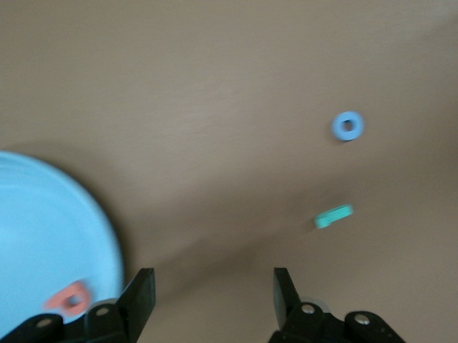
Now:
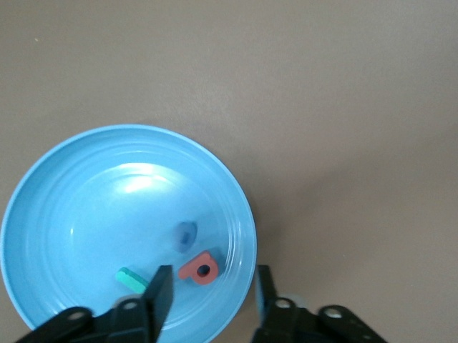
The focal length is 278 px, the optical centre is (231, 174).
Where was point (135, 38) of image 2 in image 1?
[8, 58]
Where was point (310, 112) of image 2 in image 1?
[194, 142]
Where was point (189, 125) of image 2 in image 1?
[65, 151]
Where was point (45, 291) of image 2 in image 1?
out of view
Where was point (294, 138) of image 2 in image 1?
[175, 168]
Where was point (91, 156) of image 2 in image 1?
out of view
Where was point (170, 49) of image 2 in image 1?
[46, 72]
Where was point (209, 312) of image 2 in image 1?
out of view
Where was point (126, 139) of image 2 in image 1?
out of view
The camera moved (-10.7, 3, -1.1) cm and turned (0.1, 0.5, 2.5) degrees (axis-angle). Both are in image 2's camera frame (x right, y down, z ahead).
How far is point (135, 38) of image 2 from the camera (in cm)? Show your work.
Same point in image 1: (8, 58)
Lens distortion: small
With the camera's turn undone = (8, 58) rotated by (-0.1, -0.5, -2.5) degrees = (-1, 68)
Shift in x = -1 − 135 = -136 px
Pixels from centre = -1 − 231 = -232 px
Depth = (focal length × move right − pixels from centre × move ahead) / shift = (278 × (-10.7) − (-232) × (-1.1)) / (-136) = (-2974.6 − 255.2) / (-136) = -3229.8 / (-136) = 23.7 cm
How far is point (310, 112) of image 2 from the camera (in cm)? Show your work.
Same point in image 1: (194, 142)
Lens distortion: small
With the camera's turn undone = (194, 142) rotated by (-0.1, -0.5, -2.5) degrees = (190, 144)
Shift in x = 190 − 310 = -120 px
Pixels from centre = 190 − 231 = -41 px
Depth = (focal length × move right − pixels from centre × move ahead) / shift = (278 × (-10.7) − (-41) × (-1.1)) / (-120) = (-2974.6 − 45.1) / (-120) = -3019.7 / (-120) = 25.2 cm
